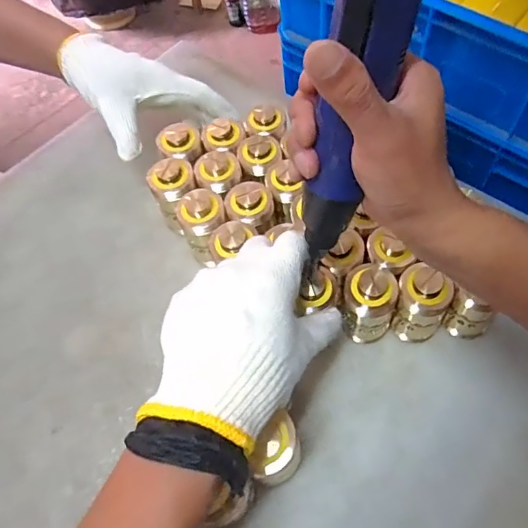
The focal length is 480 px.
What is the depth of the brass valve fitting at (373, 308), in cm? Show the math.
Edges: (369, 263), (369, 343)
True size: about 6.5 cm
Apparent size = 343 - 263 = 80 px
Depth = focal length * true size / apparent size = 480 * 6.5 / 80 = 39.0 cm
